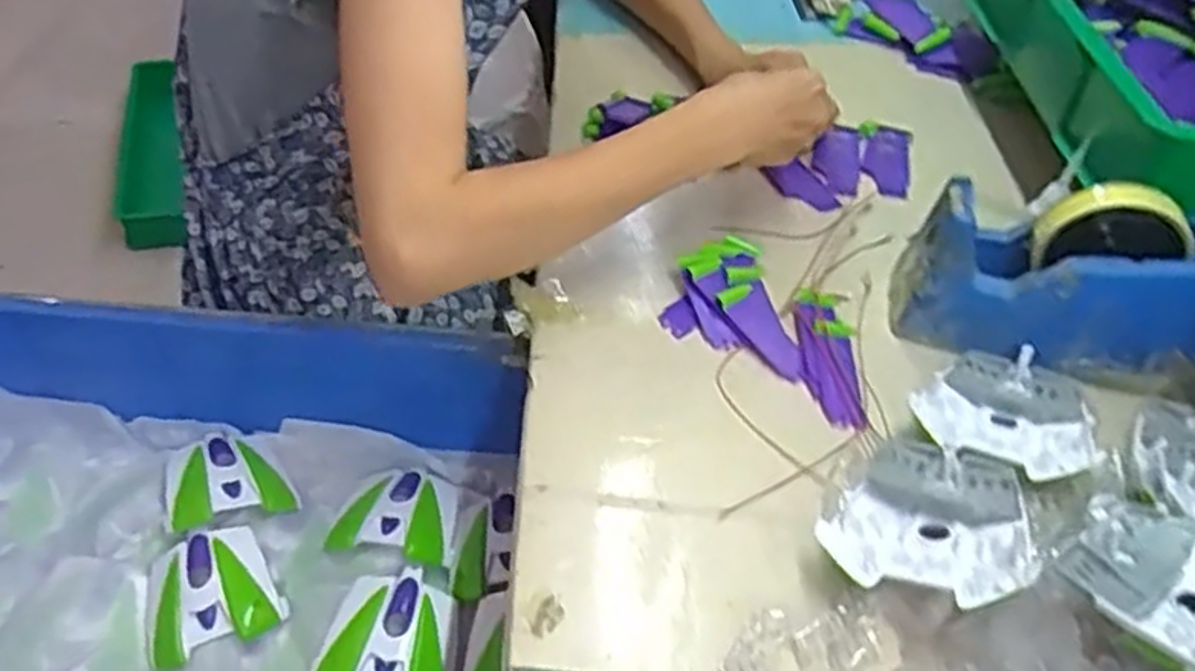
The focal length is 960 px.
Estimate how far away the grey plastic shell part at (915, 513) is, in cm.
51.5
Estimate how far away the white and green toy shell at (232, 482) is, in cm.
75.0
